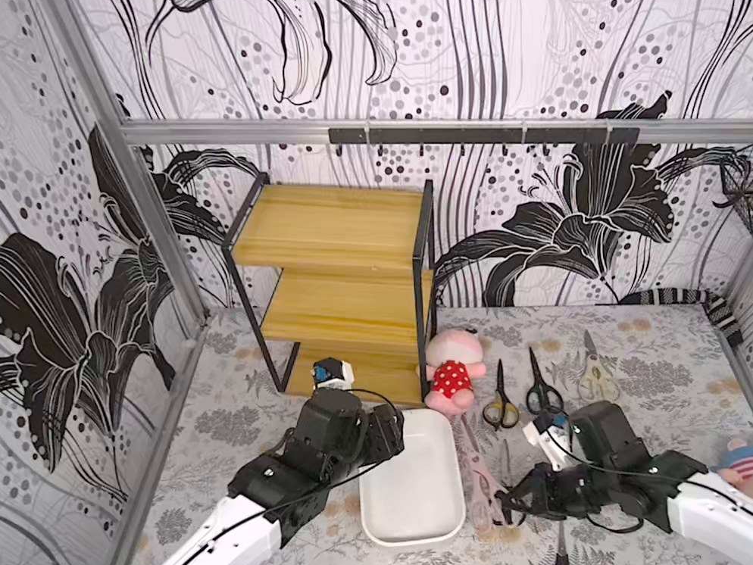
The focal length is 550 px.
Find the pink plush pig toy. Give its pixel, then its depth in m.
(454, 358), 1.075 m
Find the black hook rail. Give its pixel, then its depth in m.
(337, 135), 0.919 m
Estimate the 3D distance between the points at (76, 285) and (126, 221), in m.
0.188
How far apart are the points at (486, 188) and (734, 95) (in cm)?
43.4
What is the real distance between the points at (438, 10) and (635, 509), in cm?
74.4
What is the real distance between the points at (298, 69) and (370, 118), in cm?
13.3
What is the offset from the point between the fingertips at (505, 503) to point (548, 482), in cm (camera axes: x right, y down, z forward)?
4.6, -4.9, -8.4
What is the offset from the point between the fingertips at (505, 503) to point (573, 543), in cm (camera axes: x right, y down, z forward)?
12.1, 8.8, 8.8
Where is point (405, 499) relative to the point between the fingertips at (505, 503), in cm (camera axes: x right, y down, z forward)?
-15.3, 2.6, 12.5
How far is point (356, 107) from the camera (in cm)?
93.0
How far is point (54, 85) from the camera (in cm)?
80.3
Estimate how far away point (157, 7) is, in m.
0.805
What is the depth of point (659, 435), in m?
1.033
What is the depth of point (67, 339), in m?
0.832
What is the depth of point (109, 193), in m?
0.940
